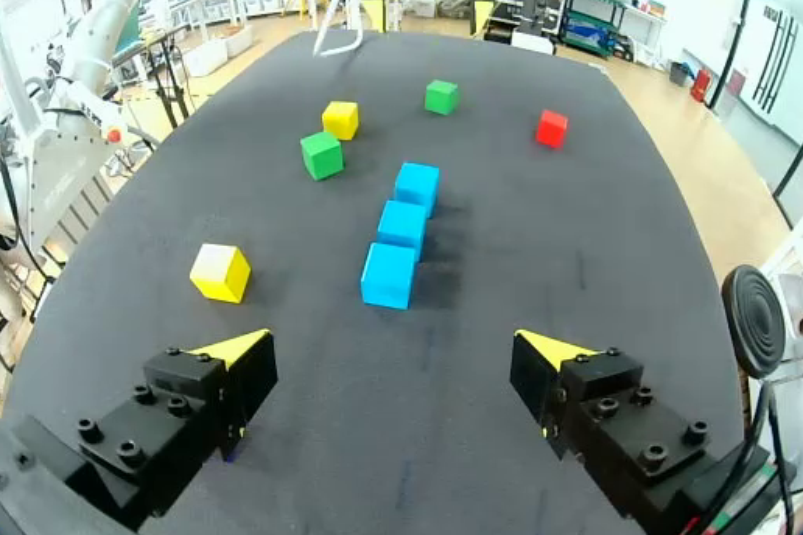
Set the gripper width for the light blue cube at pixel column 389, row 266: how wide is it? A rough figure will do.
approx. 3 centimeters
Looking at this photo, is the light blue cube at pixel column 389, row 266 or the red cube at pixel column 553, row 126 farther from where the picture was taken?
the red cube
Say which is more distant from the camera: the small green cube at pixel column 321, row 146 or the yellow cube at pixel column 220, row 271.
the small green cube
